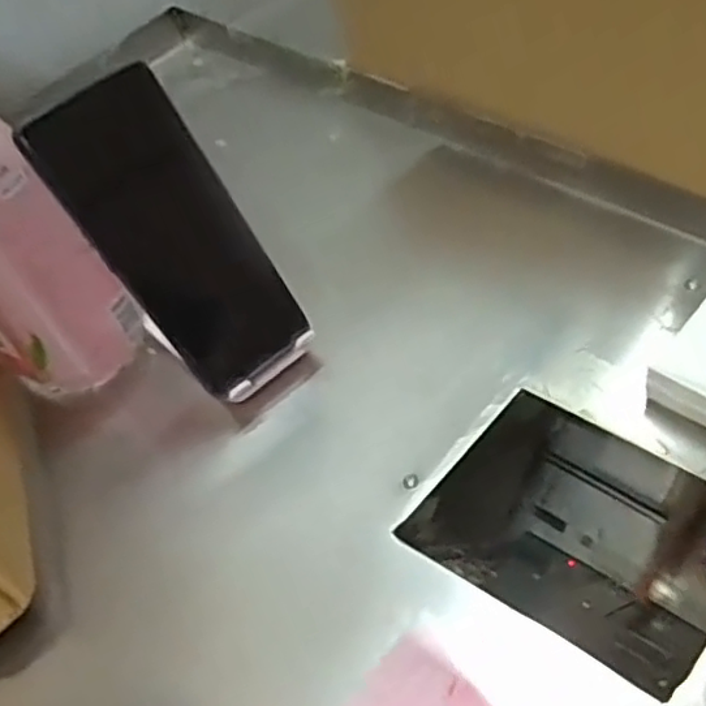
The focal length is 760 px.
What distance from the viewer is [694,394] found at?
40.4 cm

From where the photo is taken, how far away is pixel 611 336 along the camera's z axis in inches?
19.26

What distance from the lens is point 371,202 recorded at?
2.082 feet

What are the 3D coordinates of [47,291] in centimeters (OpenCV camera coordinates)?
(-16.5, -2.6, 50.0)

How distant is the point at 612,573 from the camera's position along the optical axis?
52.6cm

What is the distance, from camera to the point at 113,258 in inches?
18.07

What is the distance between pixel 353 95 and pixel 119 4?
0.749 ft

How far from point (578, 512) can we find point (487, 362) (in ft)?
0.47

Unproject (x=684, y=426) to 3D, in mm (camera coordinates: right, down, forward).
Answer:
(193, 42, 419)

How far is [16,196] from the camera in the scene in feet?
1.56

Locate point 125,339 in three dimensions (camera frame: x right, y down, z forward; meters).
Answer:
(-0.139, 0.000, 0.549)

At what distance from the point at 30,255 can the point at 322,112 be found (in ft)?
1.04

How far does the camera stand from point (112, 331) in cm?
53.8

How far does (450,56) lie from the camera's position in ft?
1.79

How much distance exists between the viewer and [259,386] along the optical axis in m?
0.50

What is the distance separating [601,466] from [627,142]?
8.74 inches

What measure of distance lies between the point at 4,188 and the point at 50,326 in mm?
81
